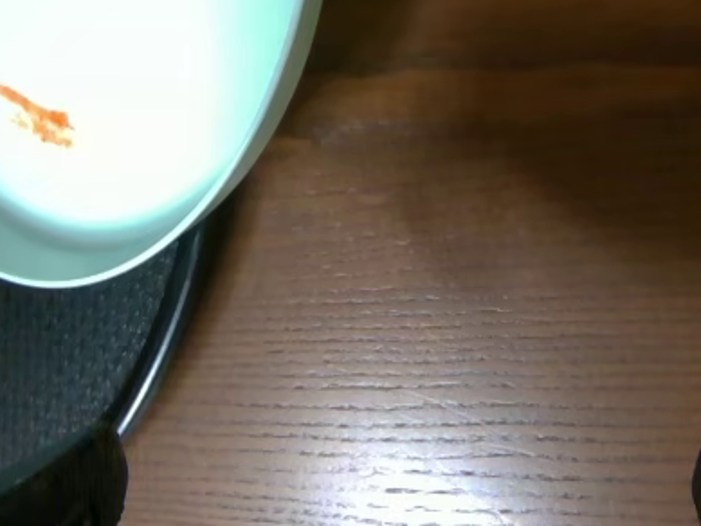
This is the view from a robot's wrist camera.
How far away does pixel (350,163) sit from the point where this was shot? Answer in a sentence.
Answer: Along the camera's viewing axis, pixel (350,163) is 0.181 m out.
From the camera, how far is pixel (667,125)? Answer in a sentence.
Answer: In this image, the depth of pixel (667,125) is roughly 0.154 m.
When you look at this picture and think about how far things are from the camera, which would you say is nearer, pixel (590,159) or pixel (137,2)? Answer in a sentence.
Answer: For pixel (590,159) versus pixel (137,2), closer to the camera is pixel (590,159).
Which one is farther, camera-wise: pixel (238,265) or pixel (584,399)? Answer in a sentence.
Answer: Between pixel (238,265) and pixel (584,399), the object deeper in the scene is pixel (238,265).
